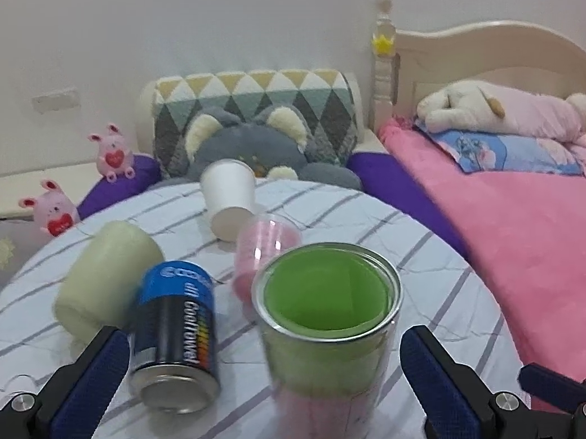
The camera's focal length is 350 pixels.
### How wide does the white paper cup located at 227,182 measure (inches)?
2.3 in

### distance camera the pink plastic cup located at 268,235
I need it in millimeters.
315 mm

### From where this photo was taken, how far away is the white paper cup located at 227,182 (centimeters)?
40.8 cm

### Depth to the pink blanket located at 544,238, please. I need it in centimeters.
60.0 cm

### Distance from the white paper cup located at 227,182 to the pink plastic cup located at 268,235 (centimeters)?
12.1 cm

